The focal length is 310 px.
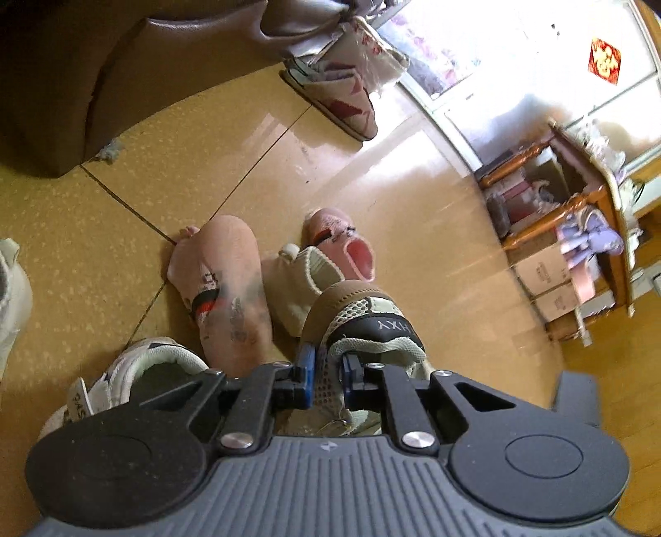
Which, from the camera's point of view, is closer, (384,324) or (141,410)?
(141,410)

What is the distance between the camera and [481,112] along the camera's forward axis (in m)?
1.692

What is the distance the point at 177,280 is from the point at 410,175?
0.729 meters

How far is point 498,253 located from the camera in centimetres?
131.2

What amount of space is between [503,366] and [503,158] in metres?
1.700

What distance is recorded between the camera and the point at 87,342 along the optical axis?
0.163 meters

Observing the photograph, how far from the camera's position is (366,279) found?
1.103ft

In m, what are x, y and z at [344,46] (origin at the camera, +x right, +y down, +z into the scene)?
(0.040, -0.564, 0.608)

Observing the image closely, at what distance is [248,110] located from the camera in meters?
0.406

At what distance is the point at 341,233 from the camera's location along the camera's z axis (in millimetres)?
350

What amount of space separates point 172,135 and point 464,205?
1168mm

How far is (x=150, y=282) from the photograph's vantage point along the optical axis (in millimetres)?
217

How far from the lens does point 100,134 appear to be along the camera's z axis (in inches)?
7.50

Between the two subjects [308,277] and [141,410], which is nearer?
[141,410]

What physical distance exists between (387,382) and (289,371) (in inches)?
1.40

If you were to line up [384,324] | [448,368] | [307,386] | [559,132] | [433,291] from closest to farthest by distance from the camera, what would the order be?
[307,386]
[384,324]
[448,368]
[433,291]
[559,132]

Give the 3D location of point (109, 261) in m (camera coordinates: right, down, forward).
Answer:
(-0.169, -0.011, 0.196)
